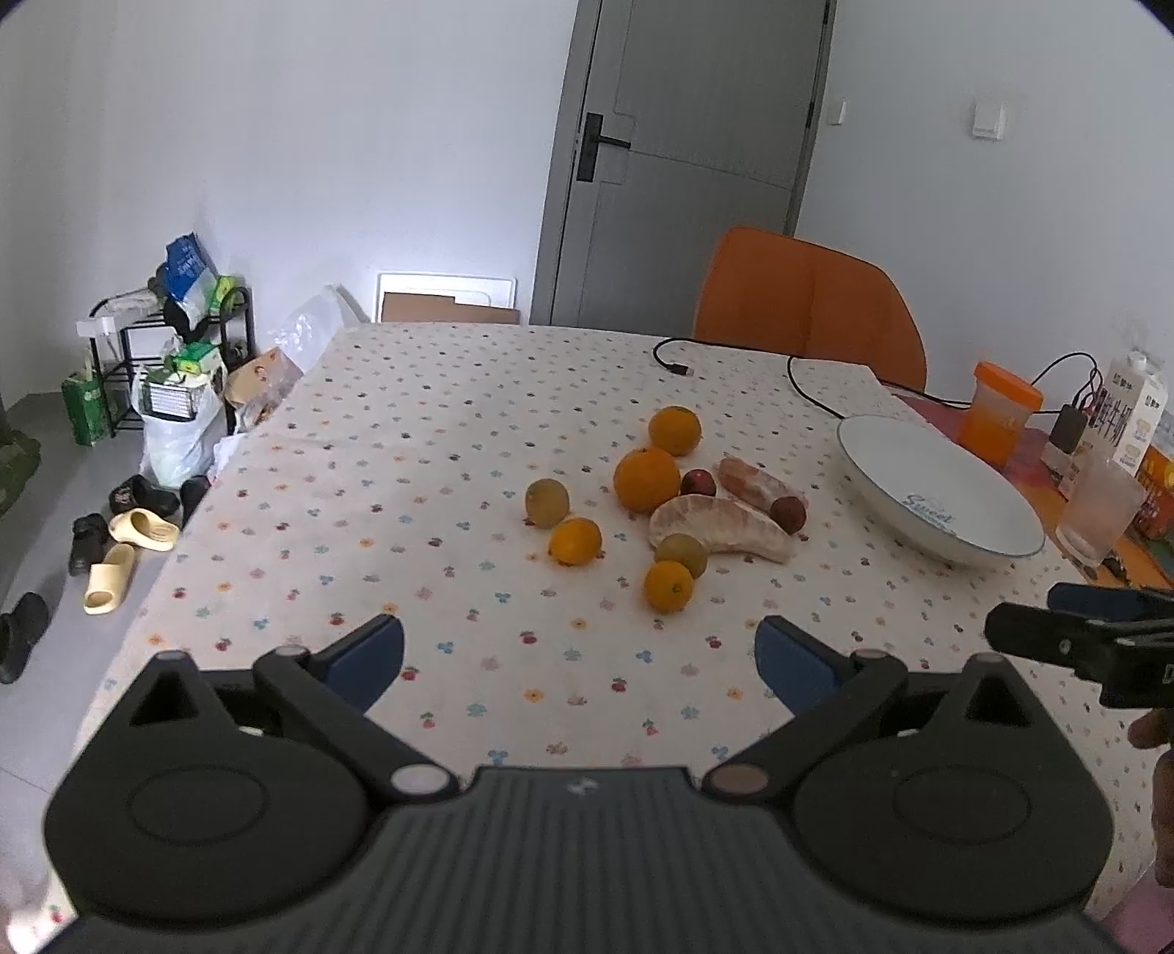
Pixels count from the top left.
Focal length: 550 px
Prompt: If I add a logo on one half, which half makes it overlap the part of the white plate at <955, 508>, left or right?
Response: right

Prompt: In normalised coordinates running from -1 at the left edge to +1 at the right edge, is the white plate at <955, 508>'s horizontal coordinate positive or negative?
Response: positive

